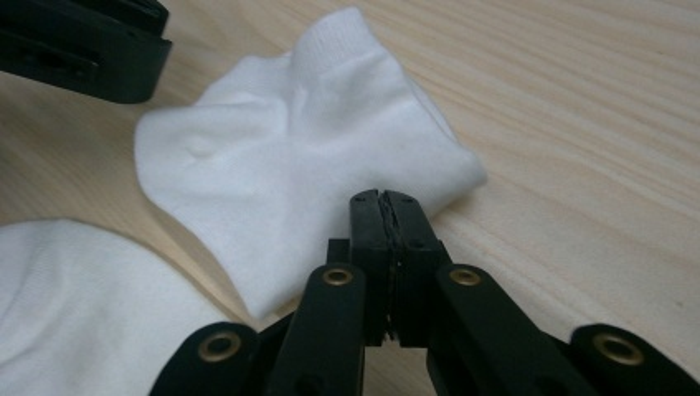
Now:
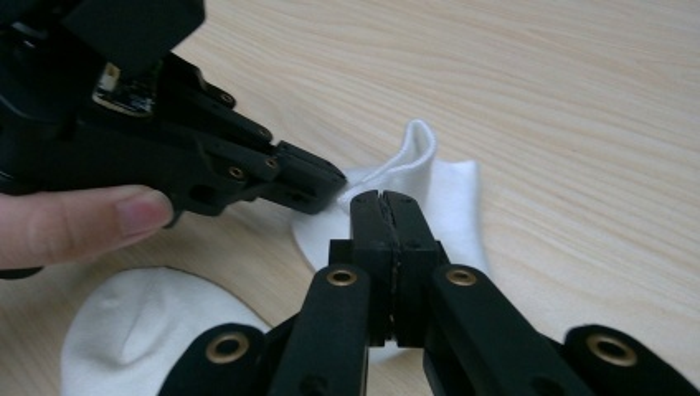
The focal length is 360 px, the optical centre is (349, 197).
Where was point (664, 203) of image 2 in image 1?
out of view
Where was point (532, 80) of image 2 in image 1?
out of view
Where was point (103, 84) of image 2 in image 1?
moved
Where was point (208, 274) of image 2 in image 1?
[128, 231]
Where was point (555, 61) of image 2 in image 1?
out of view
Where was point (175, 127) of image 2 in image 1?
out of view
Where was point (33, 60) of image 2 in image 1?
moved
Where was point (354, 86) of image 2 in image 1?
out of view
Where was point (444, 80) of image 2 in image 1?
out of view
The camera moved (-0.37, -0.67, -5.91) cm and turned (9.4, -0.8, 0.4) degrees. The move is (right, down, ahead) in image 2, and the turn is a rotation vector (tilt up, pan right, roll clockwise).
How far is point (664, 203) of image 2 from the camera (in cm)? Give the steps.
Match in image 1: out of view, so can't triangulate
Depth ≈ 17.8 cm
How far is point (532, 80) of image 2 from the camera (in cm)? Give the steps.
Match in image 1: out of view, so can't triangulate
Depth ≈ 23.5 cm
